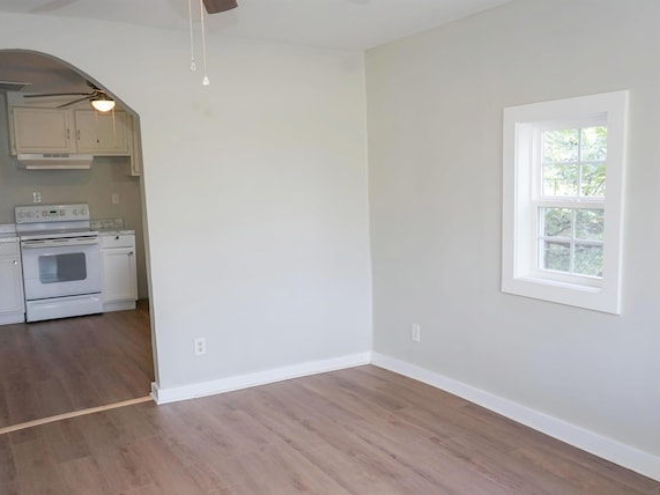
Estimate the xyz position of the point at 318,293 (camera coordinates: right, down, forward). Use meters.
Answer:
(-0.09, 0.35, 4.26)

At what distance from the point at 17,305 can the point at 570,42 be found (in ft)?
19.1

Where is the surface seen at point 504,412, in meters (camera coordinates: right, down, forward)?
(1.07, 1.01, 3.41)

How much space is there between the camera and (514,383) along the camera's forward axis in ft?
11.0

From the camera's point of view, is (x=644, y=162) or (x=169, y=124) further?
(x=169, y=124)

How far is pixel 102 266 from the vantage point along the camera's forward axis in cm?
641

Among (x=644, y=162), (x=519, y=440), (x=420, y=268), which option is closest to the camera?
(x=644, y=162)

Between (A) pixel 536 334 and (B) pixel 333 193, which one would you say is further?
(B) pixel 333 193

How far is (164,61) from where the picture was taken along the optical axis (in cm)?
355

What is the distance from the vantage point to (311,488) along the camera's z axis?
2647mm

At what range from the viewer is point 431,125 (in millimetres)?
3753

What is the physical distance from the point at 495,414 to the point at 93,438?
2.41 meters

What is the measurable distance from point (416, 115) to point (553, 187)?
1.13 meters

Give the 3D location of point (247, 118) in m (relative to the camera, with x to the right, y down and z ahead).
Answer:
(-0.58, -0.91, 3.87)

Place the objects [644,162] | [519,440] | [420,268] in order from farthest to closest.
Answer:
1. [420,268]
2. [519,440]
3. [644,162]

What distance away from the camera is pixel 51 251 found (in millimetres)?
6051

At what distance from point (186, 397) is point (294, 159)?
1.85m

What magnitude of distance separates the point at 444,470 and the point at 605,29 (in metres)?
2.31

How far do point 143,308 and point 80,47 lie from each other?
13.0ft

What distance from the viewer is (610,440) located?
9.33 feet

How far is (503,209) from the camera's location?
3.31 metres

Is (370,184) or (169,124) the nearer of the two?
(169,124)

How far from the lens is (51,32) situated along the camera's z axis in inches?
126
